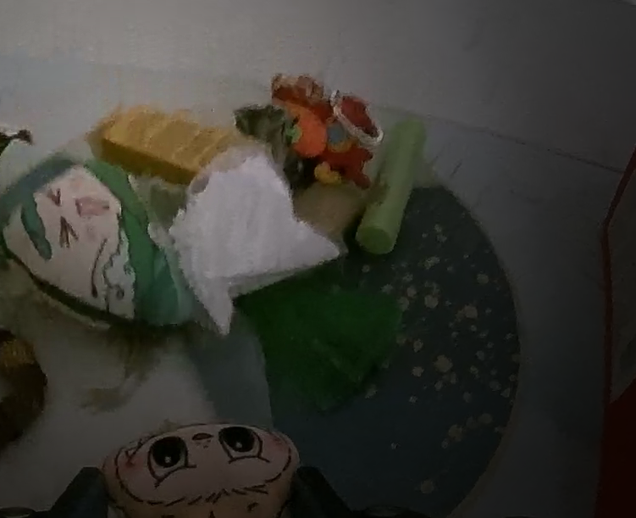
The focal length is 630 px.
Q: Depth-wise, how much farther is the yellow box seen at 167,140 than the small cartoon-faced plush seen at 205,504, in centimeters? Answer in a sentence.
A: Depth difference is 15.1 centimetres.
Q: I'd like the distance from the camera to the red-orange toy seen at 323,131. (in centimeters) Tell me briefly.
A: 25.9 centimetres from the camera.
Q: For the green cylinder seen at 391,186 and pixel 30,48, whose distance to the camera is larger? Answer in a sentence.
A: My answer is pixel 30,48.
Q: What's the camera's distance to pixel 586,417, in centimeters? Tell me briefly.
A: Around 22.2 centimetres.
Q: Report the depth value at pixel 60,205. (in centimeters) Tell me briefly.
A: Approximately 20.7 centimetres.
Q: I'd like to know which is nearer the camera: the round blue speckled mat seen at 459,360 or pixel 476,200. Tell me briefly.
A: Looks like the round blue speckled mat seen at 459,360.
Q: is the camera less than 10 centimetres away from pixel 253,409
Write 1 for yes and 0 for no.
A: 0
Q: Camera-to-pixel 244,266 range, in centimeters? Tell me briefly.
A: 21.8 centimetres or so.
